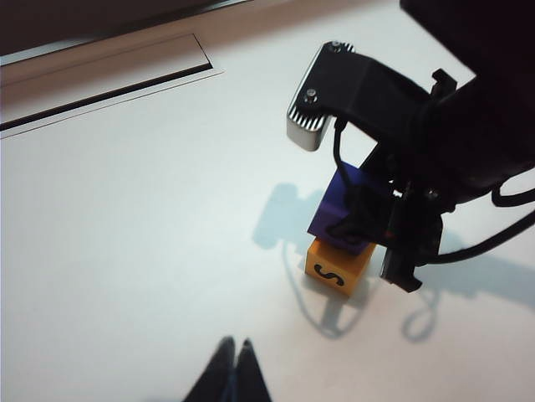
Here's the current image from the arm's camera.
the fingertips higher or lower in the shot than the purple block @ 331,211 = Lower
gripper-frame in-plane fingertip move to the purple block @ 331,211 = Right 5.2 centimetres, down 7.3 centimetres
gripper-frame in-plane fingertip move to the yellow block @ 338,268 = Right 6.5 centimetres, down 13.7 centimetres
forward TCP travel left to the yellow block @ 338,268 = 20.4 centimetres
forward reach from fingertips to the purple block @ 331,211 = 19.5 centimetres
